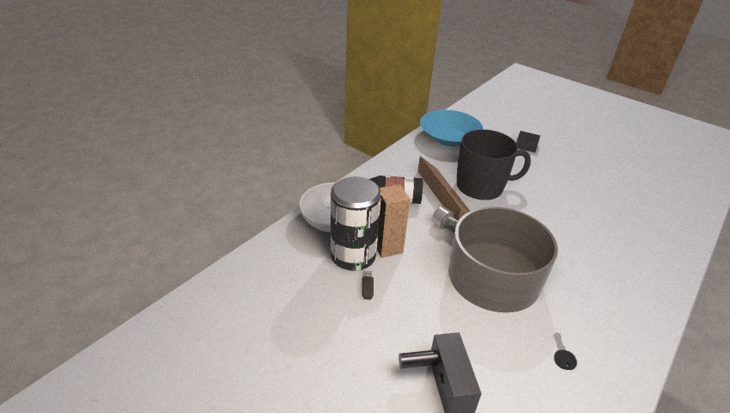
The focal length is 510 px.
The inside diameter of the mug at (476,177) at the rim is 88 millimeters.
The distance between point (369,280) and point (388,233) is 70 millimeters.
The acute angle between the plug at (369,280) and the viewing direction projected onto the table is 2°.
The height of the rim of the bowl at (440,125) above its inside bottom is 25 millimeters.
